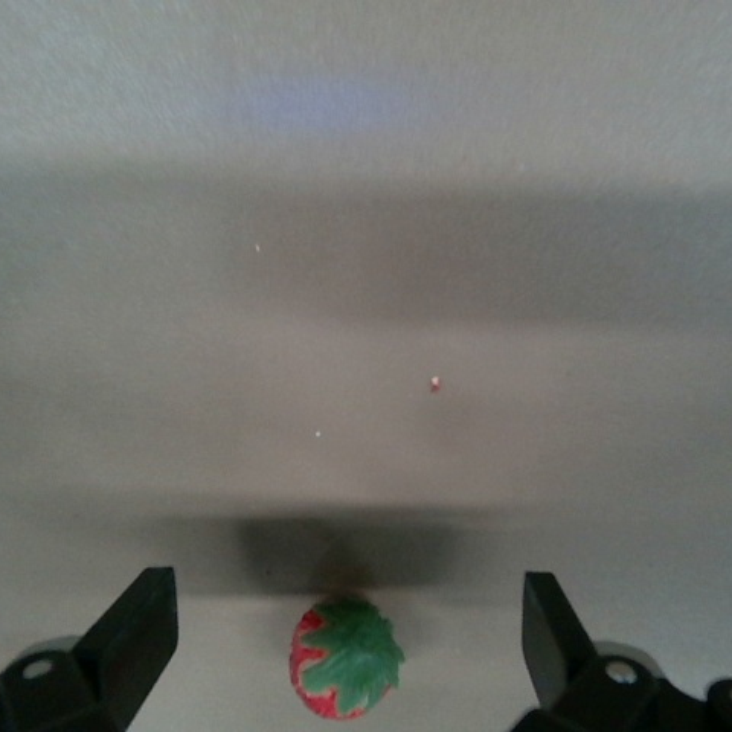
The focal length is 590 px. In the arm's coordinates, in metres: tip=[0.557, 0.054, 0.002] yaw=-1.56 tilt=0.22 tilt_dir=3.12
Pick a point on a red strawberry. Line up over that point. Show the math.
Red strawberry: at (345, 659)
Where the gripper would land: (357, 560)
Offset right in the image ≈ -0.002 m
Offset up in the image ≈ -0.015 m
Image right, in the arm's axes = (cos(yaw), sin(yaw)) = (cos(-1.56), sin(-1.56)) = (0.011, -1.000)
Image up, in the arm's axes = (-sin(yaw), cos(yaw)) = (1.000, 0.011)
Move = offset right · image right + offset up · image up = -0.002 · (0.011, -1.000) + (-0.015) · (1.000, 0.011) = (-0.015, 0.002) m
Goal = tip + move = (0.557, 0.054) + (-0.015, 0.002) = (0.542, 0.056) m
Length of the move = √((-0.015)² + 0.002²) = 0.015 m
Lined up before the move (within 0.02 m)? 0.015 < 0.02, so yes
